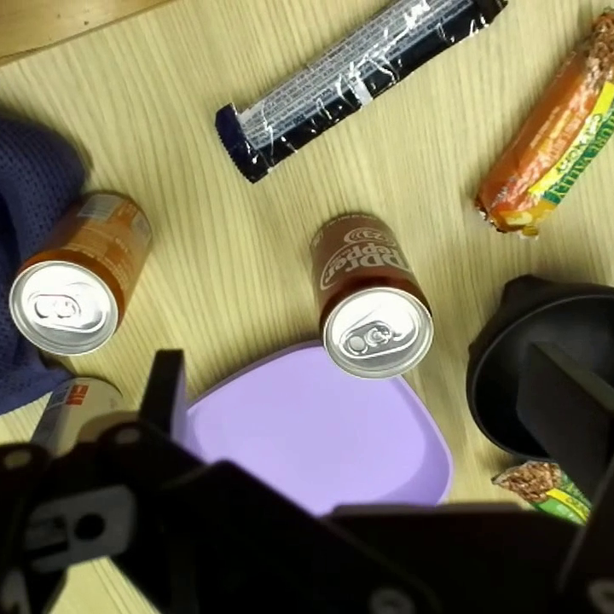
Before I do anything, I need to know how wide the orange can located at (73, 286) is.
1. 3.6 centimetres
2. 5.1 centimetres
2. 5.1 centimetres
